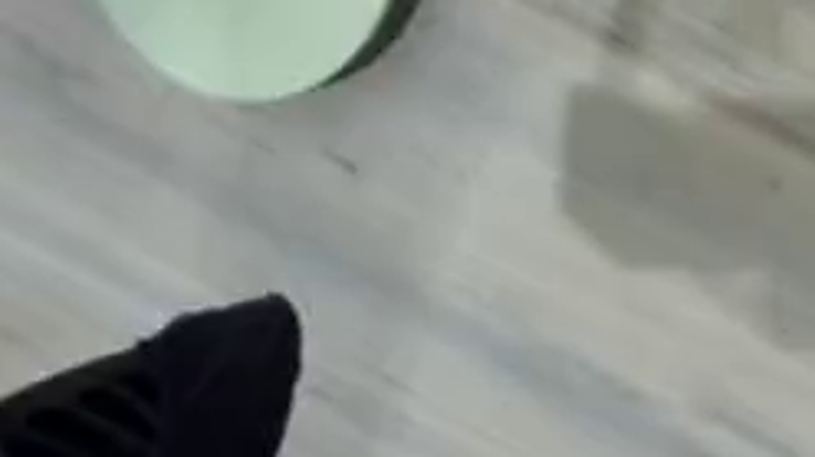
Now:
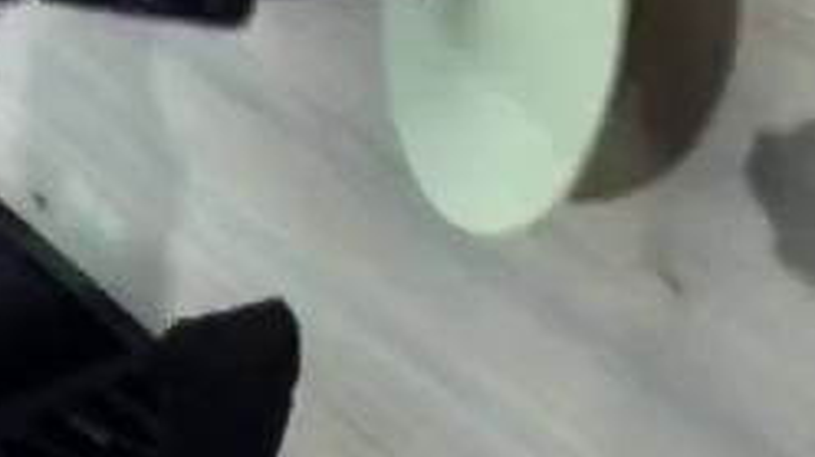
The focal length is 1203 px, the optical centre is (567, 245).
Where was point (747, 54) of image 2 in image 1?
out of view
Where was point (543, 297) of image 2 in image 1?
[222, 189]
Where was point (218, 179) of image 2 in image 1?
out of view
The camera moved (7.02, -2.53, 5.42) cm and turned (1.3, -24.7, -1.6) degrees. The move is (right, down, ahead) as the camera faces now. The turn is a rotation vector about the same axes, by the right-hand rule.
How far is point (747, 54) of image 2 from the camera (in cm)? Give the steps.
In image 1: out of view, so can't triangulate
Depth by eye ≈ 29.1 cm
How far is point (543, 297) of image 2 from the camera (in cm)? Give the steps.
In image 1: (222, 189)
Lens distortion: small
Corrected for the turn = (222, 189) rotated by (-1.3, 24.7, 1.6) degrees = (752, 216)
Disparity in x = 752 − 543 = 209 px
Pixels from centre = 752 − 567 = 185 px
Depth = (focal length × move right − pixels from centre × move ahead) / disparity = (1203 × 7.02 − 185 × 5.42) / 209 = (8445.06 − 1002.7) / 209 = 7442.36 / 209 = 35.6 cm
